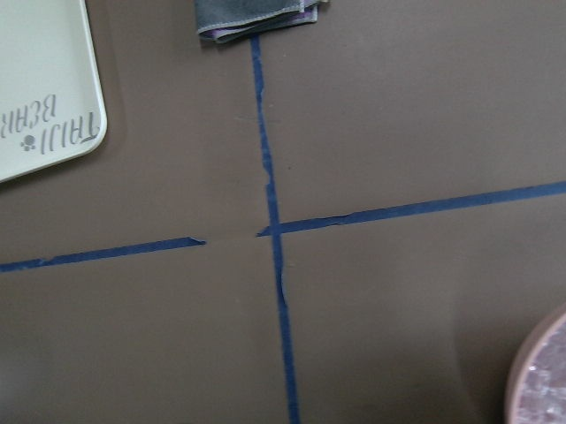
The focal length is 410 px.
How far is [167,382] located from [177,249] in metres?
0.136

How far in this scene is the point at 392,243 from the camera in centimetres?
37.6

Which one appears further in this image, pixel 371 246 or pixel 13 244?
pixel 13 244

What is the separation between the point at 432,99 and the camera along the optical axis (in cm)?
37.7

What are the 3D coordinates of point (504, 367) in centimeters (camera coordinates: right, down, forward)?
(18.7, 13.4, 34.7)

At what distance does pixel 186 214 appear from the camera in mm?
426

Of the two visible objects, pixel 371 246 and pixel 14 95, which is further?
pixel 14 95

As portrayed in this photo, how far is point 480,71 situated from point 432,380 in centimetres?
28.0

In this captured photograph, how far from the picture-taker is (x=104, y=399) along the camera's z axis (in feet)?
1.411

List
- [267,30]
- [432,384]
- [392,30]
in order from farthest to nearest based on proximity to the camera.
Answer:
1. [267,30]
2. [392,30]
3. [432,384]

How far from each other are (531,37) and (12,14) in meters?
0.573

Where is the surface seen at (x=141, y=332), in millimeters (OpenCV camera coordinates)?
(-148, 127, 427)

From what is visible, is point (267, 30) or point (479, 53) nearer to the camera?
point (479, 53)

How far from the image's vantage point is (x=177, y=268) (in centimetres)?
42.3

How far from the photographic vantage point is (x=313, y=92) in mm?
404

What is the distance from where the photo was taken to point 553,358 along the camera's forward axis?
29.3 centimetres

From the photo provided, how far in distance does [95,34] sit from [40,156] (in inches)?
6.06

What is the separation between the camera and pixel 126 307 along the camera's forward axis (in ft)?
1.421

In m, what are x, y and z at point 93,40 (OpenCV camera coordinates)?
(-0.219, -0.196, 0.468)

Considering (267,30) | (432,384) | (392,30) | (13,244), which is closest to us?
(432,384)

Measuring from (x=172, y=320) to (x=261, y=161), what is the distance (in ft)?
0.612

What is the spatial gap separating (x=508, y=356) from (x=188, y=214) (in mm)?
324

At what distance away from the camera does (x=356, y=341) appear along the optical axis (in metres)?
0.377
